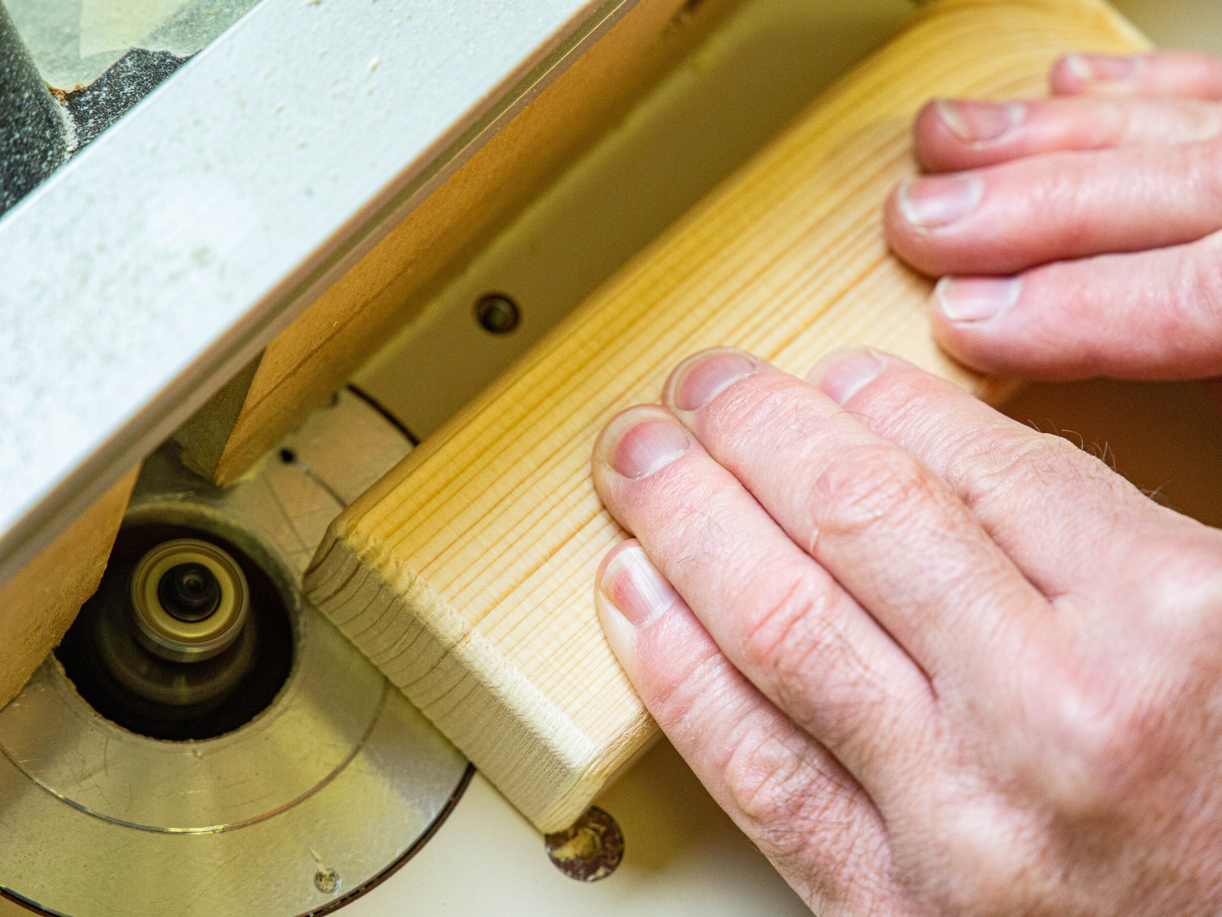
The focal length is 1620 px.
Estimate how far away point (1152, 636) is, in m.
0.279
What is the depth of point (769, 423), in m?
0.296
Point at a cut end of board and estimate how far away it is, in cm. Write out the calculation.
Position in the image: (468, 682)
Endpoints: (319, 555), (595, 793)
Span in pixels = √((595 − 319)² + (793 − 555)²) = 364 px
Real span ≈ 6.8 cm
Depth = focal length × real span / span in pixels = 1620 × 6.8 / 364 = 30.3 cm
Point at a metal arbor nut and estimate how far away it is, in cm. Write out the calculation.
Position in the image: (180, 621)
Endpoints: (181, 538), (194, 660)
Span in pixels = √((194 − 181)² + (660 − 538)²) = 123 px
Real span ≈ 2.4 cm
Depth = focal length × real span / span in pixels = 1620 × 2.4 / 123 = 31.6 cm
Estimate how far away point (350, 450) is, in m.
0.352
